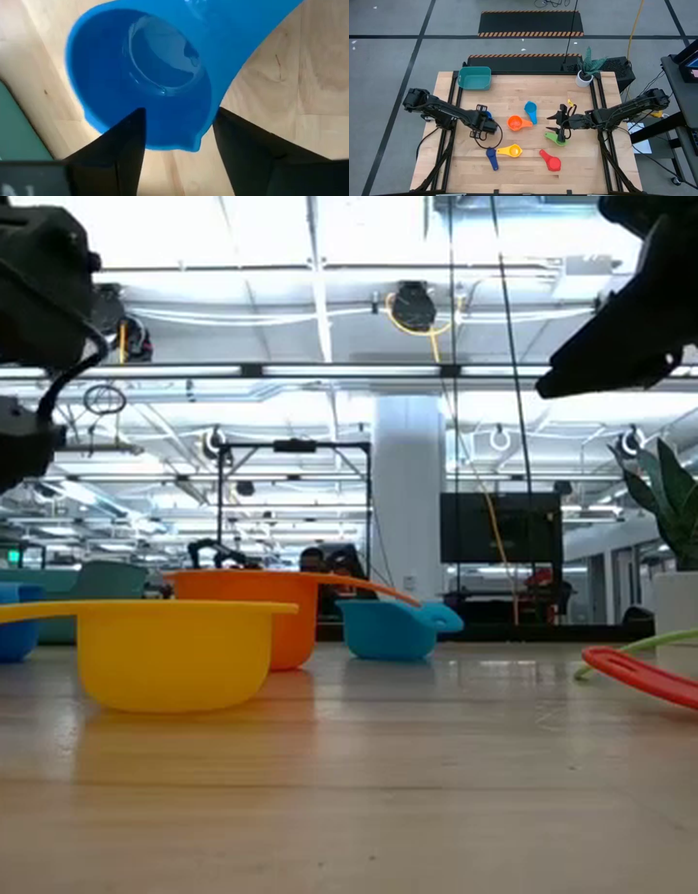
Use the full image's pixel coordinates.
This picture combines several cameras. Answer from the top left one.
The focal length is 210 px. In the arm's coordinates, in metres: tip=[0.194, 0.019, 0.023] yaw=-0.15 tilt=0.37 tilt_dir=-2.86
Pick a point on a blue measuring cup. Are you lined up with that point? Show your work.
Blue measuring cup: pixel (147, 62)
Where the gripper would land: (184, 111)
Offset right in the image ≈ -0.032 m
Offset up in the image ≈ 0.015 m
Image right, in the arm's axes = (cos(yaw), sin(yaw)) = (cos(-0.15), sin(-0.15)) = (0.989, -0.149)
Image up, in the arm's axes = (-sin(yaw), cos(yaw)) = (0.149, 0.989)
Move = offset right × image right + offset up × image up = -0.032 × (0.989, -0.149) + 0.015 × (0.149, 0.989) = (-0.029, 0.020) m
Goal = tip + move = (0.194, 0.019) + (-0.029, 0.020) = (0.165, 0.039) m
Length of the move = √((-0.029)² + 0.020²) = 0.035 m
Lined up (within 0.02 m)? 0.035 ≥ 0.02, so no
